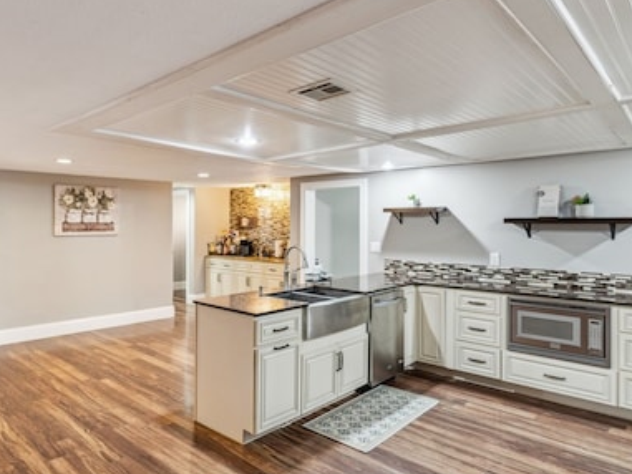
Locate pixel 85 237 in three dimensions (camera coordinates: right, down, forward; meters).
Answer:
(-3.23, 0.01, 5.93)

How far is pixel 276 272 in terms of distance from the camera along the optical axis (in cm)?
733

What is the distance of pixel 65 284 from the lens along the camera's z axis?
5.69 metres

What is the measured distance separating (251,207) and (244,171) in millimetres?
2934

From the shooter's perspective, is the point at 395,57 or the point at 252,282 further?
the point at 252,282

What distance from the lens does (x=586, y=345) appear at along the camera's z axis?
4.08 metres

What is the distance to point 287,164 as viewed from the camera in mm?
5125

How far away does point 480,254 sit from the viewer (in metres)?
5.18

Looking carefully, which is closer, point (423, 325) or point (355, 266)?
point (423, 325)

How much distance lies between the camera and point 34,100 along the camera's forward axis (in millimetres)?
2317

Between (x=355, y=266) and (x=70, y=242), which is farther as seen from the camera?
(x=355, y=266)

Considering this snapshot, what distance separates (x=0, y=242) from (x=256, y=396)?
414 centimetres

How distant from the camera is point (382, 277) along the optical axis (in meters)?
5.18

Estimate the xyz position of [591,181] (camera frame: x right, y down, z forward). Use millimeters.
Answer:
(2407, -499, 4632)

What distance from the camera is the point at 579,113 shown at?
313 cm

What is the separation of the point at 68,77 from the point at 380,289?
123 inches

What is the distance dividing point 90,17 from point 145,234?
5.63m

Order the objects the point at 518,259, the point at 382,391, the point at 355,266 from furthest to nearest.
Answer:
the point at 355,266 → the point at 518,259 → the point at 382,391

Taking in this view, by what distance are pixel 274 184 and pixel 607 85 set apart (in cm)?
598

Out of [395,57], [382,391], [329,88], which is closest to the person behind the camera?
[395,57]

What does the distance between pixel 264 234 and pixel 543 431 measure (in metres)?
5.53

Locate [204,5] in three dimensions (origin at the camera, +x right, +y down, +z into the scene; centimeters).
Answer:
(-36, -74, 144)

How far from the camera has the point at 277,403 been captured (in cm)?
312
